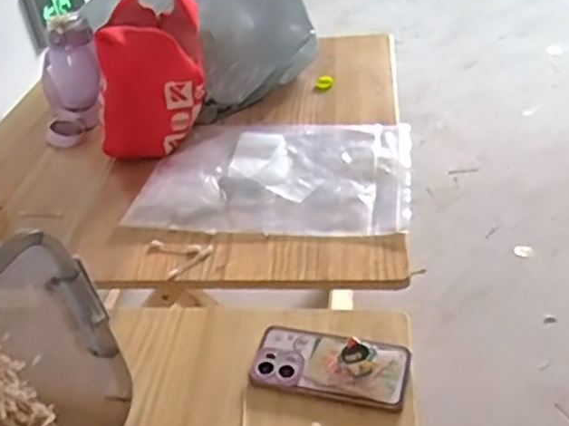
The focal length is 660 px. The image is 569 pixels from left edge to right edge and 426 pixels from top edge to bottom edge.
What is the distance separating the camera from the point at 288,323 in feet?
2.52

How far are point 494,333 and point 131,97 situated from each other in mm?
923

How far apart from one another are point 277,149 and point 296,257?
0.837ft

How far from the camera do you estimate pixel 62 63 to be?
1.26 m

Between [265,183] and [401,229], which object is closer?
[401,229]

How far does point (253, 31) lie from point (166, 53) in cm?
32.0

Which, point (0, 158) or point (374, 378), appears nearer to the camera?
point (374, 378)

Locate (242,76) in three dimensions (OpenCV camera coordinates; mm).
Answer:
(-81, -261, 1248)

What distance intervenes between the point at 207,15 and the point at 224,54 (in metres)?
0.09

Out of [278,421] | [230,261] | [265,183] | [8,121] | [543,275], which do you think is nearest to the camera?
[278,421]

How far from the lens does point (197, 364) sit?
74.3cm

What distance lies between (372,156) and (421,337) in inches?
21.64

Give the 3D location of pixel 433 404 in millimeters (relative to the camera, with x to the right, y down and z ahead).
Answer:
(290, 372, 1308)

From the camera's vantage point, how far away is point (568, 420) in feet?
4.14

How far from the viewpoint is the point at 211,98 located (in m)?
1.22

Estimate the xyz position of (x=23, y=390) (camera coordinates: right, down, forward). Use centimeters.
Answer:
(-27.3, 18.5, 69.0)

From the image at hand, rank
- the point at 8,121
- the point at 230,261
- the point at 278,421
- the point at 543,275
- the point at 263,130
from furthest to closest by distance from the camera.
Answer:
1. the point at 543,275
2. the point at 8,121
3. the point at 263,130
4. the point at 230,261
5. the point at 278,421

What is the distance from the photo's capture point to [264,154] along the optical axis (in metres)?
1.06

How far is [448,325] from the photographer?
146.5 cm

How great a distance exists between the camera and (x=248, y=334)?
0.77m

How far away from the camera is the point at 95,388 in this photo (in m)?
0.70

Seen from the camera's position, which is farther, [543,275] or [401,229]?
[543,275]

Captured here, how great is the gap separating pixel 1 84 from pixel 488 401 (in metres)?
1.25
